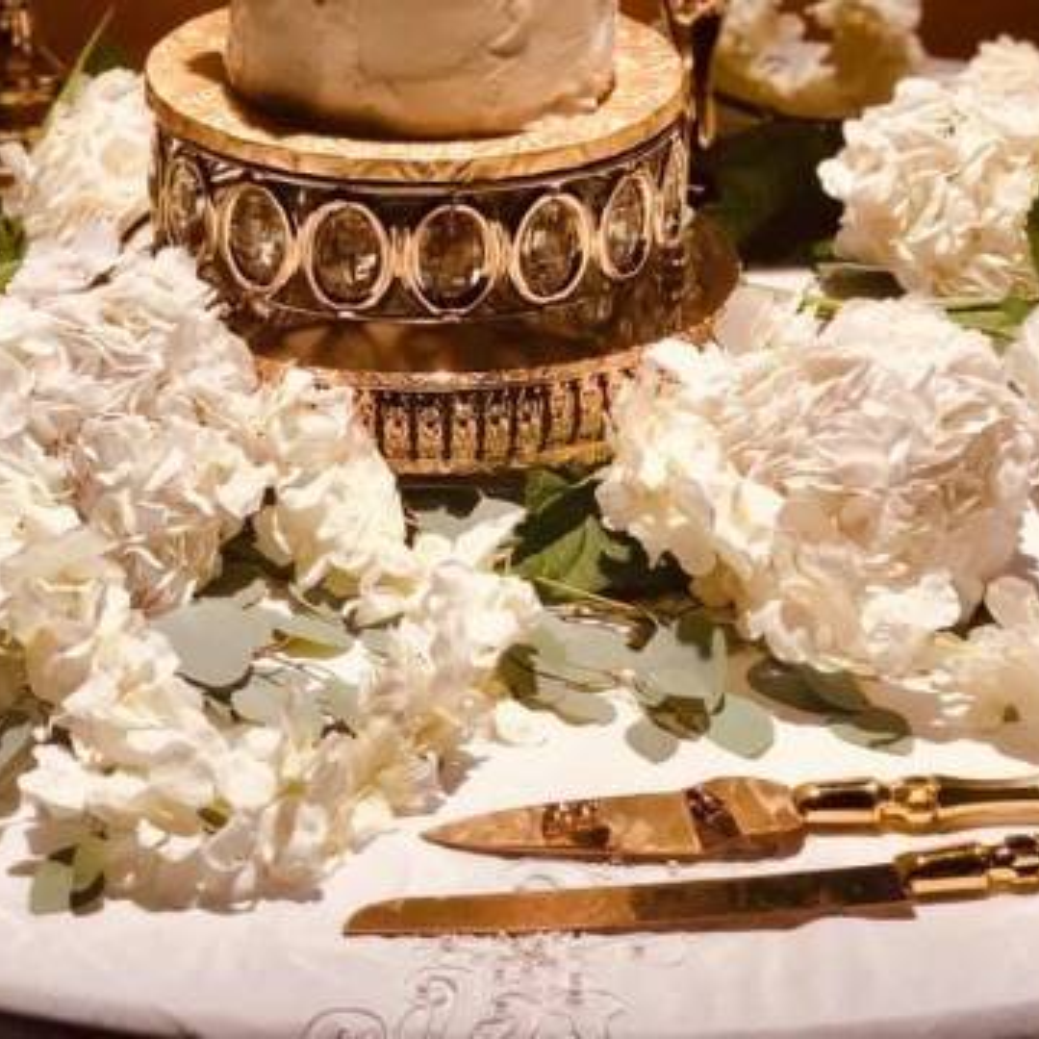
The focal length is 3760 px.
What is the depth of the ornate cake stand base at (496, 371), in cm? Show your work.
Opposite edges: (264, 362), (731, 241)
Physical size ≈ 22.5 cm
Size in pixels = √((731 - 264)² + (362 - 241)²) = 482 px
Distance = focal length · physical size / size in pixels = 3760 · 22.5 / 482 = 175.5 cm
